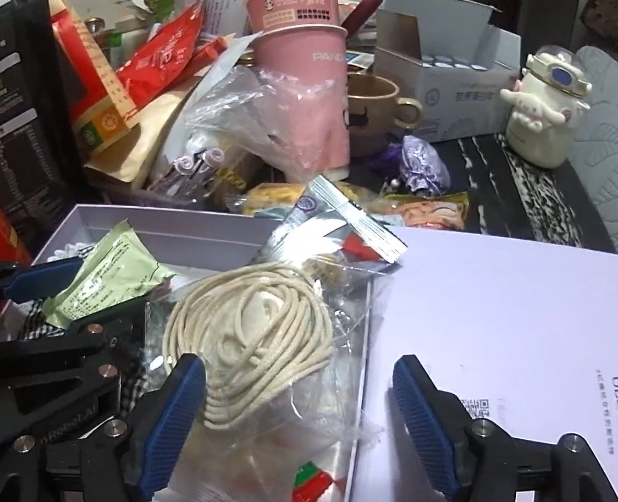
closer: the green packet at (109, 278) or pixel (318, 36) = the green packet at (109, 278)
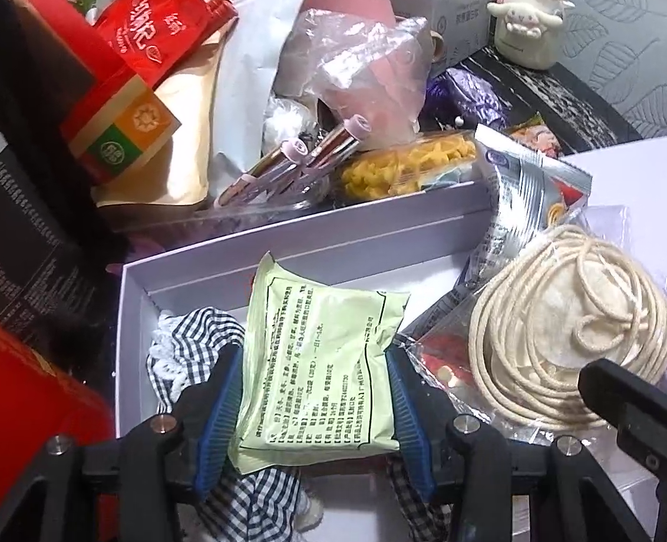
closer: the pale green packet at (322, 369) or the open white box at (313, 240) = the pale green packet
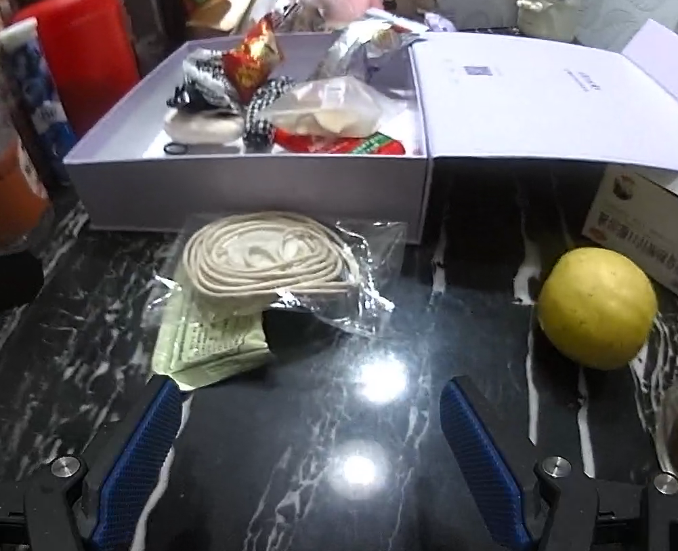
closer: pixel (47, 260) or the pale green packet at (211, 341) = the pale green packet at (211, 341)
